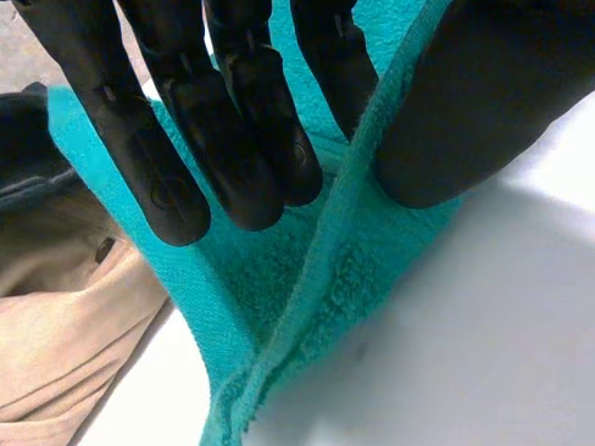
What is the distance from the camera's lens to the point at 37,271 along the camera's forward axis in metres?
0.254

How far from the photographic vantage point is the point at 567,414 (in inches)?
5.85

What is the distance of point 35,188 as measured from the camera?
22.7cm

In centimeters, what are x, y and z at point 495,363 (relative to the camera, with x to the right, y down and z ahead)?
(7.1, 5.1, 16.9)

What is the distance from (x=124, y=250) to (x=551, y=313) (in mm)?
208

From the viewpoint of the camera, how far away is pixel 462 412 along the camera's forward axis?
165 mm

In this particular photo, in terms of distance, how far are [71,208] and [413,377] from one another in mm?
207

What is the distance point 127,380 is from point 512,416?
17.2cm

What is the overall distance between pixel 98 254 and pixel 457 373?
0.657ft

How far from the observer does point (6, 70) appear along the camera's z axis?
57.1cm

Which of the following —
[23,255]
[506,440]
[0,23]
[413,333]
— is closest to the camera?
[506,440]

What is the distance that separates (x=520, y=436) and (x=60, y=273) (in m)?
0.234

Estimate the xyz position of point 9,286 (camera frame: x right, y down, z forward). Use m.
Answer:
(-0.147, 0.033, 0.243)

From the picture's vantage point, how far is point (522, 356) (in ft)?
0.547

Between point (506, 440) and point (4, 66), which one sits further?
point (4, 66)

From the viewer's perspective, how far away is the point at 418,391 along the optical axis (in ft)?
0.572

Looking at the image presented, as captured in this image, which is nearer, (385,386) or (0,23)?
(385,386)

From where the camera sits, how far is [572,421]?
0.147m

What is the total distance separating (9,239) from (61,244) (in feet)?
0.083

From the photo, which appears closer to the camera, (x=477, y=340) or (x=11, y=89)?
(x=477, y=340)

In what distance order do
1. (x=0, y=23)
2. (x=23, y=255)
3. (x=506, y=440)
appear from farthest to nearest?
(x=0, y=23)
(x=23, y=255)
(x=506, y=440)

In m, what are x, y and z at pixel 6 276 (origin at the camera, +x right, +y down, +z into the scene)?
(-0.148, 0.027, 0.243)

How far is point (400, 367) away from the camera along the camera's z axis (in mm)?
180
